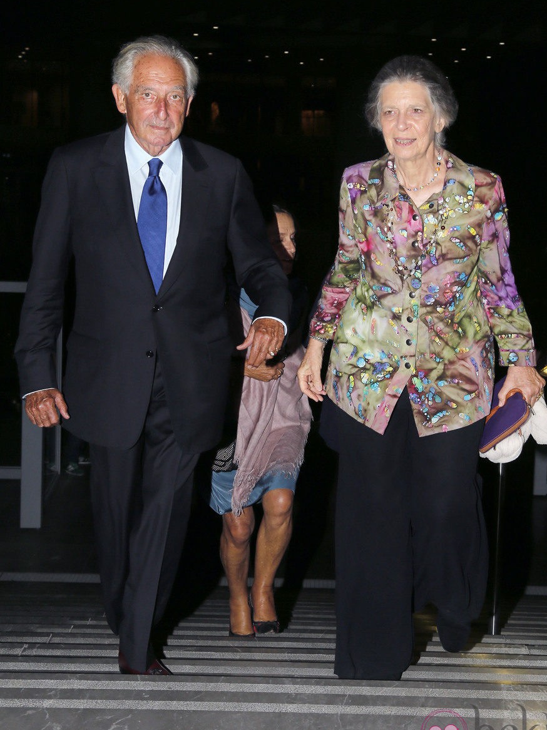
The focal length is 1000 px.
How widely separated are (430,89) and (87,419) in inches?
47.0

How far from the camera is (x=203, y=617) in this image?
12.5ft

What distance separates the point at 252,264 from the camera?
2.69 meters

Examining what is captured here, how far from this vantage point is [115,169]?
8.38 ft

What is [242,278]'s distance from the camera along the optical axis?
8.93 feet

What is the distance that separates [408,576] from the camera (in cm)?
262

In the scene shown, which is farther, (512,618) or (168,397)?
(512,618)

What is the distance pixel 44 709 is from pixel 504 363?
1.38 metres

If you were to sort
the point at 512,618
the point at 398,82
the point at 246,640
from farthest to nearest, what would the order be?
the point at 512,618, the point at 246,640, the point at 398,82

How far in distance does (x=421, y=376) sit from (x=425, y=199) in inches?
17.2

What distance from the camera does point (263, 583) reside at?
332 centimetres

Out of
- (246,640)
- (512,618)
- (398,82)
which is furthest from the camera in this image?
(512,618)

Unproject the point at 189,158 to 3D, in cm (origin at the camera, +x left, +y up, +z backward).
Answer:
(22, 55, -264)

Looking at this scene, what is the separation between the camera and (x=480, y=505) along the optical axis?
2.65 m

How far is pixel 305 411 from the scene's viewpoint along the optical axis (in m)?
3.31

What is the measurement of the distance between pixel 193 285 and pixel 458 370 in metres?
0.71

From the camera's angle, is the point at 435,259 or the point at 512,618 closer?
the point at 435,259

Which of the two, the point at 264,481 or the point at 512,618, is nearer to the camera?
the point at 264,481

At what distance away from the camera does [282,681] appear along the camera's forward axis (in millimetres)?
2178

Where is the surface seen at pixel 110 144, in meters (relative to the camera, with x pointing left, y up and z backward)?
(0.42, 0.57, -2.58)

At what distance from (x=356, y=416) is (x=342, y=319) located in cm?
25

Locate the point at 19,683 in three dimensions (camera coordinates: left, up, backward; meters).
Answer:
(0.54, -0.68, -2.16)

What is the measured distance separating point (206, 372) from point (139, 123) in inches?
26.1
